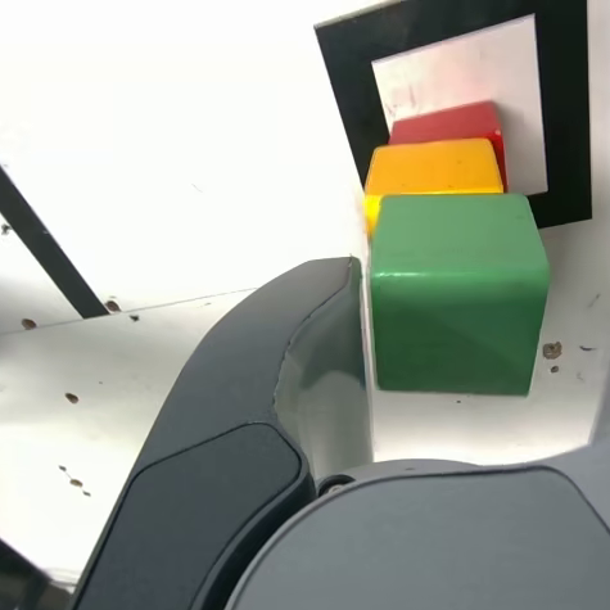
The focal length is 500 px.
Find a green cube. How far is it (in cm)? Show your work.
Pixel: (460, 276)
Endpoints: (371, 294), (546, 294)
Size in pixels = 546 − 371 = 175 px
Physical size ≈ 3.4 cm
Depth = focal length × physical size / size in pixels = 500 × 3.4 / 175 = 9.7 cm
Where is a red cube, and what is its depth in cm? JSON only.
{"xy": [471, 121], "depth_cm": 18.4}
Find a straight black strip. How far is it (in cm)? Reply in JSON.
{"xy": [46, 247], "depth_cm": 27.1}
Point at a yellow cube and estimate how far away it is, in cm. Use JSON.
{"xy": [460, 166], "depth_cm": 14.9}
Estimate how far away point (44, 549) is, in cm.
51.9
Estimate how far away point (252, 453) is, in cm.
7.0
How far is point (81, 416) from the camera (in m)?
0.363
